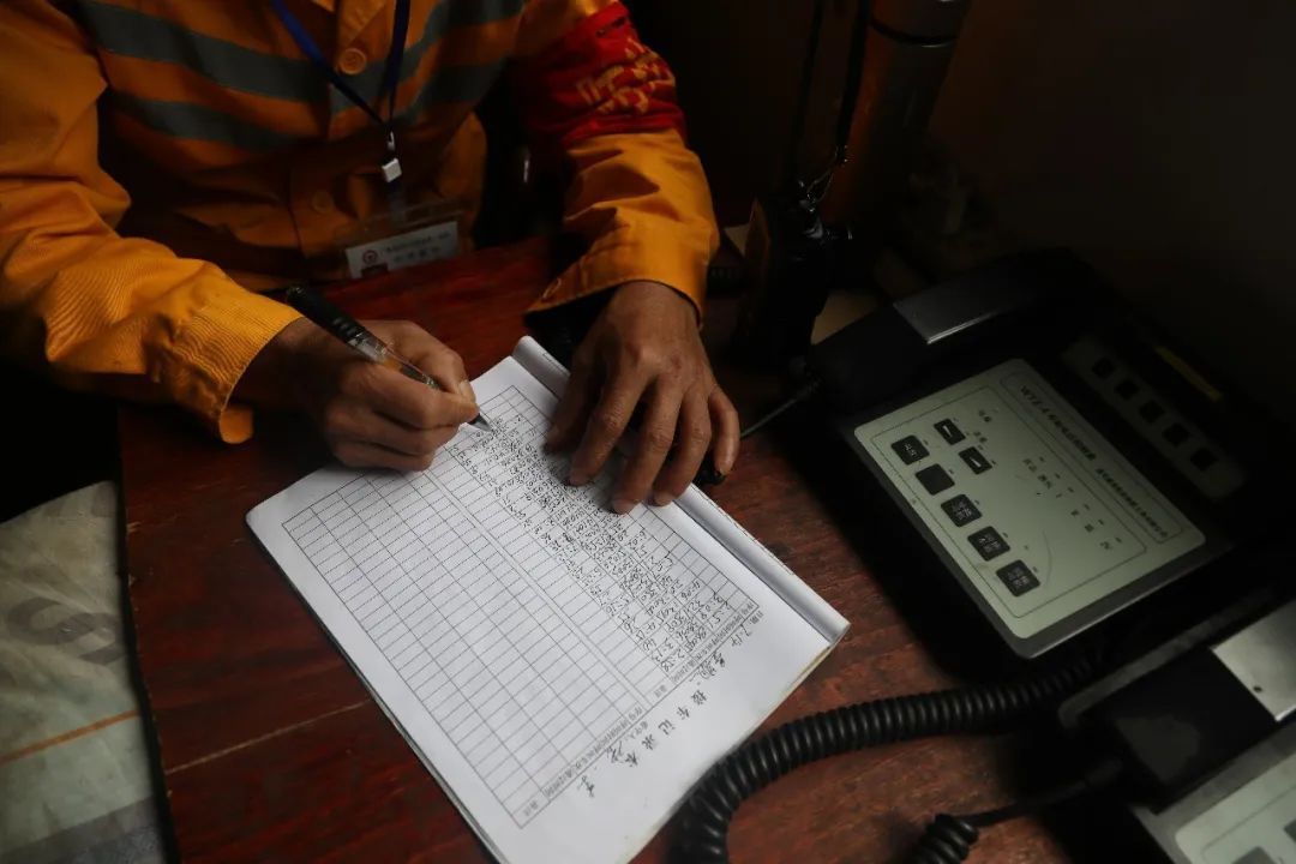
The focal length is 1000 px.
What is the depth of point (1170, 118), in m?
0.53
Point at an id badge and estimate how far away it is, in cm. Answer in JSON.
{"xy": [402, 239], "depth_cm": 69.7}
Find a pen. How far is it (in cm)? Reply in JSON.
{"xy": [361, 340], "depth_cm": 50.1}
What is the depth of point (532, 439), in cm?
53.0
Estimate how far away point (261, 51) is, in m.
0.56
